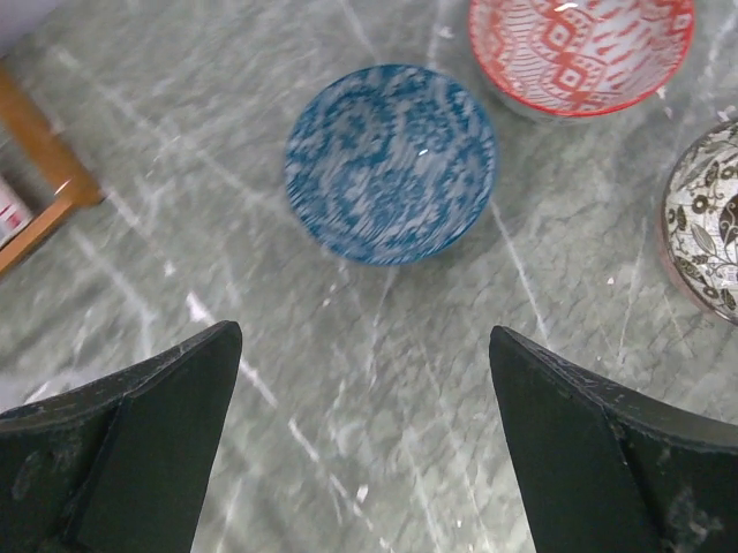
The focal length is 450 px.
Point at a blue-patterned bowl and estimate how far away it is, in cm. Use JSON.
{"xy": [393, 146], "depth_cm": 29.6}
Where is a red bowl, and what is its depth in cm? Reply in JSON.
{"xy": [585, 58], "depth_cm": 29.1}
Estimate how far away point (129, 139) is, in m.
0.340
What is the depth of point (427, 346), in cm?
28.7
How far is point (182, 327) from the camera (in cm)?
31.1
